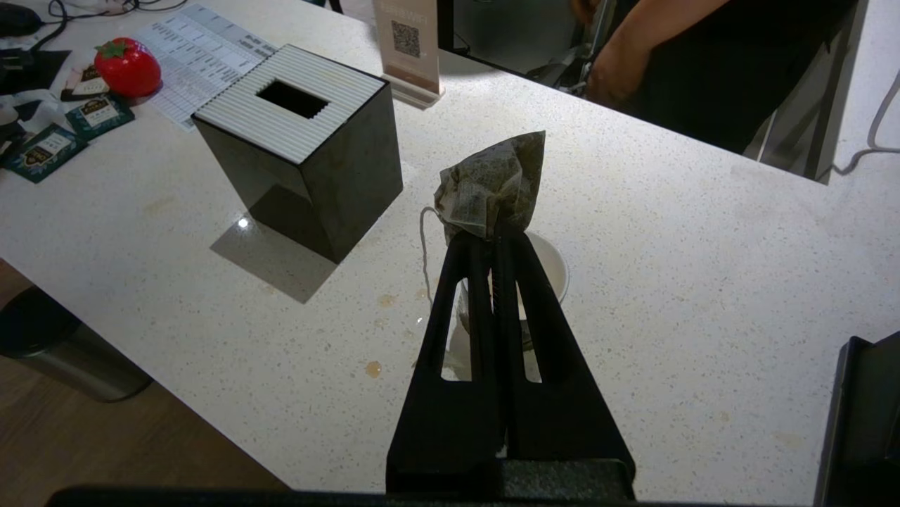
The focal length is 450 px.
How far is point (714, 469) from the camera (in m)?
0.373
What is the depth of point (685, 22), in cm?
60.5
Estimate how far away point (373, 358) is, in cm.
44.0
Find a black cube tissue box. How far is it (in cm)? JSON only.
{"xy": [298, 129], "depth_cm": 39.7}
